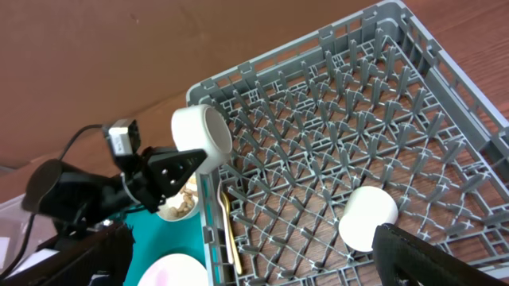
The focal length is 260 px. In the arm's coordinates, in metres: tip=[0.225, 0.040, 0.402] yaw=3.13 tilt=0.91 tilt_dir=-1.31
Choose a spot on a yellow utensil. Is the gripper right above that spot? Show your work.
Yellow utensil: at (223, 195)
Where the gripper would land: (330, 256)
Gap right in the picture: about -0.193 m
Gap up in the picture: about 0.114 m
Picture right, in the arm's axes = (cos(yaw), sin(yaw)) = (cos(3.13), sin(3.13)) = (-1.000, 0.012)
Picture up, in the arm's axes = (-sin(yaw), cos(yaw)) = (-0.012, -1.000)
Move = gap right * picture right + gap up * picture up = -0.193 * (-1.000, 0.012) + 0.114 * (-0.012, -1.000) = (0.192, -0.116) m
Target = tip + move = (0.225, 0.040) + (0.192, -0.116) = (0.417, -0.076) m
Distance to move = sqrt(0.192^2 + (-0.116)^2) = 0.224 m
Lined up (within 0.02 m)? 0.224 >= 0.02, so no
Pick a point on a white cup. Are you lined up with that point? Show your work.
White cup: at (370, 209)
Where the gripper would land: (330, 256)
Gap right in the picture: about 0.067 m
Gap up in the picture: about 0.059 m
Picture right, in the arm's axes = (cos(yaw), sin(yaw)) = (cos(3.13), sin(3.13)) = (-1.000, 0.012)
Picture up, in the arm's axes = (-sin(yaw), cos(yaw)) = (-0.012, -1.000)
Move = gap right * picture right + gap up * picture up = 0.067 * (-1.000, 0.012) + 0.059 * (-0.012, -1.000) = (-0.068, -0.058) m
Target = tip + move = (0.225, 0.040) + (-0.068, -0.058) = (0.157, -0.018) m
Distance to move = sqrt((-0.068)^2 + (-0.058)^2) = 0.089 m
Lined up (within 0.02 m)? 0.089 >= 0.02, so no
